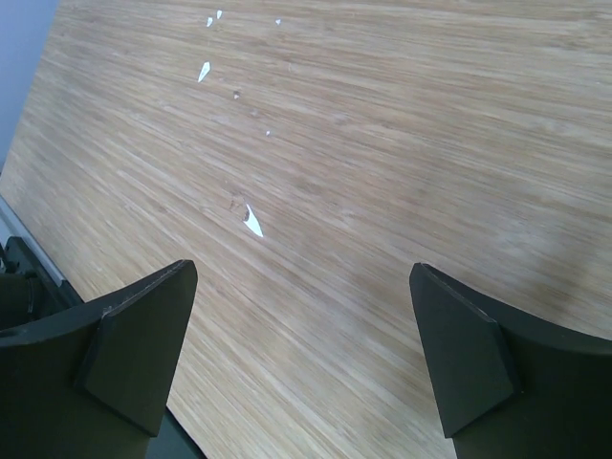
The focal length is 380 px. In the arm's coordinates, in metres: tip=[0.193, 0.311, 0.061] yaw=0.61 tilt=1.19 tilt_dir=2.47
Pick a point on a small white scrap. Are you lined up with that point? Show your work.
Small white scrap: pixel (251, 222)
Spot straight below the gripper: (356, 282)
Offset right in the picture ≈ -0.069 m
Offset up in the picture ≈ 0.040 m
Picture right, in the arm's axes = (cos(yaw), sin(yaw)) = (cos(0.61), sin(0.61)) = (0.820, 0.573)
Picture up, in the arm's axes = (-sin(yaw), cos(yaw)) = (-0.573, 0.820)
Move = offset right × picture right + offset up × picture up = -0.069 × (0.820, 0.573) + 0.040 × (-0.573, 0.820) = (-0.080, -0.007) m
Target = tip + move = (0.193, 0.311) + (-0.080, -0.007) = (0.113, 0.304) m
Length of the move = √((-0.080)² + (-0.007)²) = 0.080 m
Lined up (within 0.02 m)? 0.080 ≥ 0.02, so no
